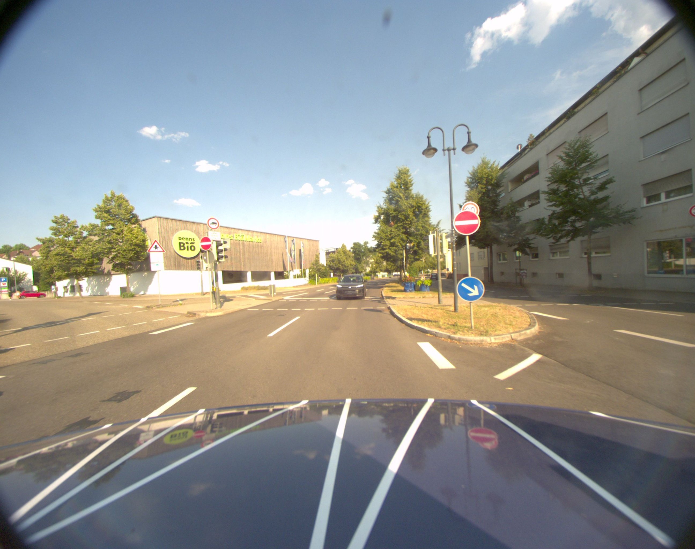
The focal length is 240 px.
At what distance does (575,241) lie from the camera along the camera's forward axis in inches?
699

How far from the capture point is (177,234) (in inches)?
1029

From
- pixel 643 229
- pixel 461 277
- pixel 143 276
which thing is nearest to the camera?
pixel 643 229

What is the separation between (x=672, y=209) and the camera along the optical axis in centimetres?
1294

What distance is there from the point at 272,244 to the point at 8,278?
65251mm

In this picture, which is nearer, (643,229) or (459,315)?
(459,315)

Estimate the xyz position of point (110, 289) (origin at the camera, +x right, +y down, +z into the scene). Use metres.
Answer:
(-30.31, 1.51, 31.01)

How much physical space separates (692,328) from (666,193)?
12474 millimetres

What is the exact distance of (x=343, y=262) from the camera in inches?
2191

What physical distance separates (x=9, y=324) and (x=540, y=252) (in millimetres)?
36428

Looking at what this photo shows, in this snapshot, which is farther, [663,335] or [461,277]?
[461,277]

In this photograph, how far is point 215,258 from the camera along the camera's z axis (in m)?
11.4

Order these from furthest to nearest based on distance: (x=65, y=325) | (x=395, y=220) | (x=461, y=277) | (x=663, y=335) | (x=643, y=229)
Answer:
(x=461, y=277) → (x=395, y=220) → (x=643, y=229) → (x=65, y=325) → (x=663, y=335)

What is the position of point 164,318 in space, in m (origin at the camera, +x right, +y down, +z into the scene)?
(-8.01, 1.80, 10.59)

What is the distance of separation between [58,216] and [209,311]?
101 feet

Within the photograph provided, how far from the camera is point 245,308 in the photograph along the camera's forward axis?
12.9 meters

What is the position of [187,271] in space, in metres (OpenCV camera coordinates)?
(-18.08, -0.64, 27.36)

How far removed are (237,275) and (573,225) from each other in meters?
40.3

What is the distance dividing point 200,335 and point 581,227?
22442mm

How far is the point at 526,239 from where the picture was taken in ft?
76.8

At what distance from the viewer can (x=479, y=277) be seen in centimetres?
3990

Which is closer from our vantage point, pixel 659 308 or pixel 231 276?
pixel 659 308

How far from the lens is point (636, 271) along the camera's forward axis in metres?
14.9
